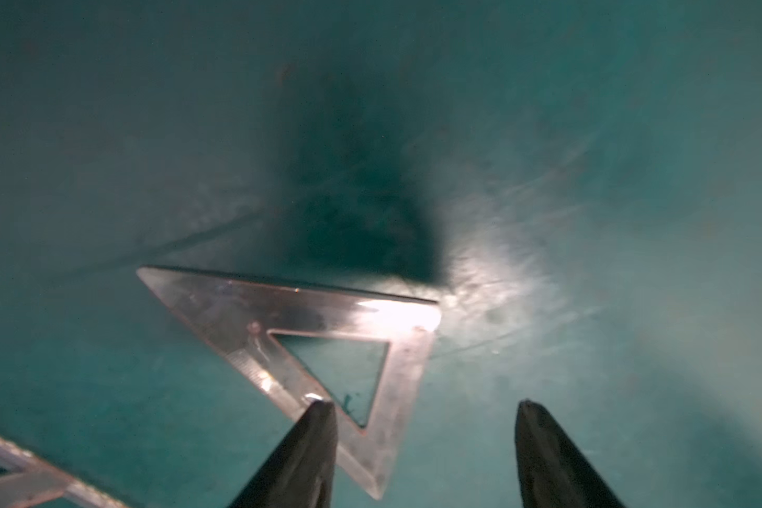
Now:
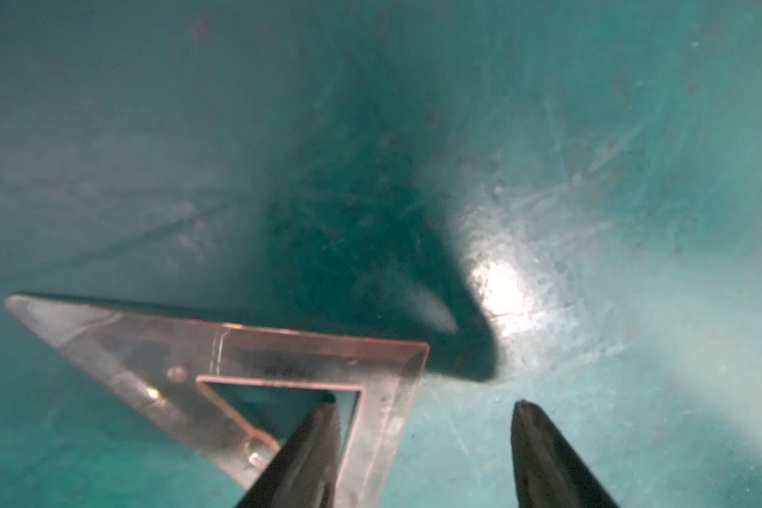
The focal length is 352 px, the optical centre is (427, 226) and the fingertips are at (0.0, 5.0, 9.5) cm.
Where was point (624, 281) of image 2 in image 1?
[592, 253]
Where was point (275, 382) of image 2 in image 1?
[325, 335]
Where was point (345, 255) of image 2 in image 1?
[378, 234]
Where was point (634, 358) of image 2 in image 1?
[605, 318]
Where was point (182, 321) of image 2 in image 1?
[258, 286]
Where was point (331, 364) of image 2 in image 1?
[367, 321]
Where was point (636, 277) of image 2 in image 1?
[601, 249]
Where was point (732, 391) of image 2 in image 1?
[689, 347]
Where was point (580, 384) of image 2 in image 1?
[562, 340]
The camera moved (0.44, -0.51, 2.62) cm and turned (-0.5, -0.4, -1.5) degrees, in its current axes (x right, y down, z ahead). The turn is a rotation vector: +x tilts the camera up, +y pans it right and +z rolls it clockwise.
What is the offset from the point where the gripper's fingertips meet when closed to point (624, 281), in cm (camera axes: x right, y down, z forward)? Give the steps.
Same point in image 1: (592, 253)
Lens distortion: small
Without the rotation = (592, 253) rotated by (0.5, 0.4, 1.5) degrees = (594, 254)
Disparity in x = 594 - 624 = -30 px
Pixels from centre = 594 - 427 = 167 px
Depth = (focal length * move right - pixels from centre * move ahead) / disparity = (352 * 0.44 - 167 * 2.62) / (-30) = (154.88 - 437.54) / (-30) = -282.66 / (-30) = 9.4 cm
Right of the camera = (x - centre x) * depth / focal length = (624 - 427) * 9.4 / 352 = 5.3 cm
Down from the camera = (y - centre y) * depth / focal length = (281 - 226) * 9.4 / 352 = 1.5 cm
From the fingertips = (right, down, depth) - fingertips = (5.3, 1.5, 9.4) - (0.0, 5.0, 9.5) = (5.3, -3.5, -0.1) cm
Is that point where the fingertips would close? no
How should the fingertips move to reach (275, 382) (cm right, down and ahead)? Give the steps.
Same point in image 1: (325, 335)
Lens distortion: small
Without the rotation = (325, 335) rotated by (0.5, 0.4, 1.5) degrees = (325, 329)
Disparity in y = 329 - 382 = -53 px
Pixels from centre = 329 - 226 = 103 px
Depth = (focal length * move down - pixels from centre * move ahead) / disparity = (352 * (-0.51) - 103 * 2.62) / (-53) = (-179.52 - 269.86) / (-53) = -449.38 / (-53) = 8.5 cm
Right of the camera ~ -3.7 cm
Down from the camera ~ 3.5 cm
From the fingertips = (right, down, depth) - fingertips = (-3.7, 3.5, 8.5) - (0.0, 5.0, 9.5) = (-3.7, -1.5, -1.0) cm
Is that point where the fingertips would close? no
